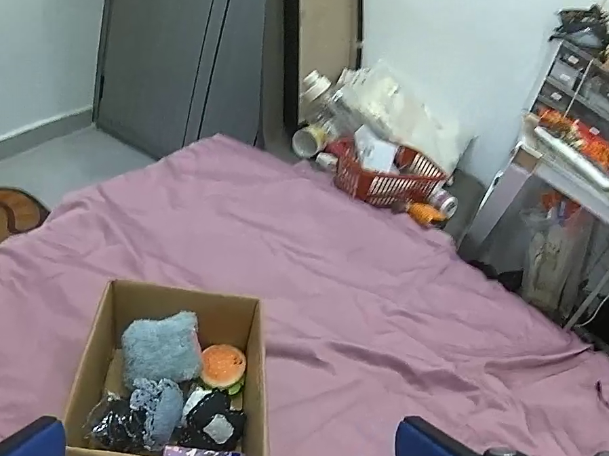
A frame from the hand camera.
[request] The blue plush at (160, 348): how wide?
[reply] roughly 0.067 meters
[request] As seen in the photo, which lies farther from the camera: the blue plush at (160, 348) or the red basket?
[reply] the red basket
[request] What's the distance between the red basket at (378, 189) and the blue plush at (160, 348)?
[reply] roughly 0.580 meters
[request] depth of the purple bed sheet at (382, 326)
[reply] roughly 0.620 meters
